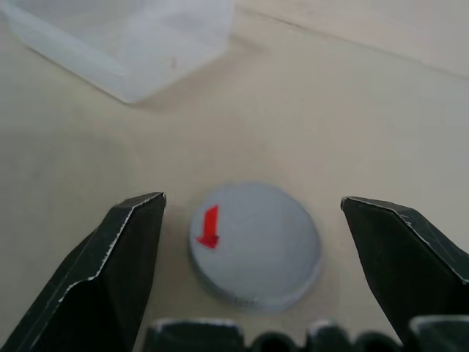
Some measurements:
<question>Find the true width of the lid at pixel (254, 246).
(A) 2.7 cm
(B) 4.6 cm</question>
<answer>B</answer>
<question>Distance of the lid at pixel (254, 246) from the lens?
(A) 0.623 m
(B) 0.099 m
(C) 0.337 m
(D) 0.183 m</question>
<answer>B</answer>
